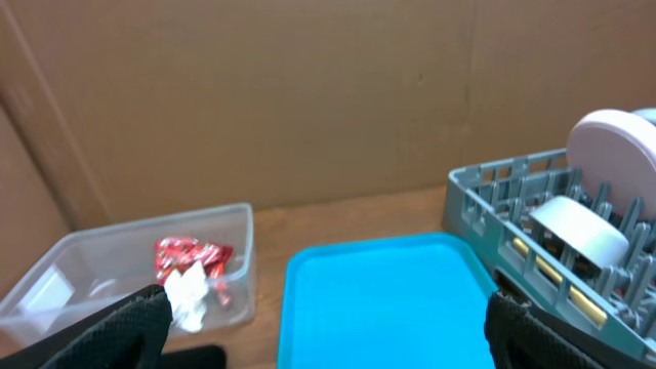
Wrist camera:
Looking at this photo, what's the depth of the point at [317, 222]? Depth: 68.3 cm.
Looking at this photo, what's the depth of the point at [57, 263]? Depth: 51.7 cm.
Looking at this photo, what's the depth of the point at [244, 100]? Depth: 64.6 cm.
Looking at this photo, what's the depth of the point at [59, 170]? Depth: 70.3 cm.
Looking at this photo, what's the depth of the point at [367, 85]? Depth: 64.4 cm.
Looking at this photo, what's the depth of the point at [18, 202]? Depth: 64.5 cm.
